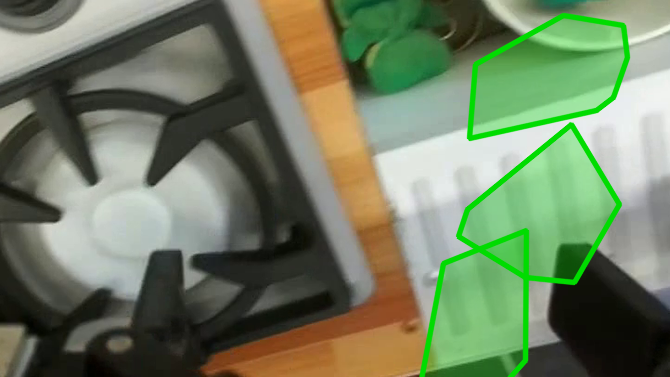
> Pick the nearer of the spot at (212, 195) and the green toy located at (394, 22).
spot at (212, 195)
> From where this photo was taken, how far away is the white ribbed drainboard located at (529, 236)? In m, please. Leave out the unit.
0.294
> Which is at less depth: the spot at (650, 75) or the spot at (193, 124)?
spot at (193, 124)
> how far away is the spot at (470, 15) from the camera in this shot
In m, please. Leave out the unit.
0.344
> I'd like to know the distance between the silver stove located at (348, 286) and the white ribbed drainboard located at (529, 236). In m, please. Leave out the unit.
0.080
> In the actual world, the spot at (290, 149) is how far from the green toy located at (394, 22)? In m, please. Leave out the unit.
0.106
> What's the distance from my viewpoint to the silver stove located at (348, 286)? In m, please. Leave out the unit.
0.272
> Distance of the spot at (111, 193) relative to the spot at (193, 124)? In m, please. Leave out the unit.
0.043
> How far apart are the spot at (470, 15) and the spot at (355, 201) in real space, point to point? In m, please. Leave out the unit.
0.125
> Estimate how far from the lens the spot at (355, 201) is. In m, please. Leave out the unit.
0.280
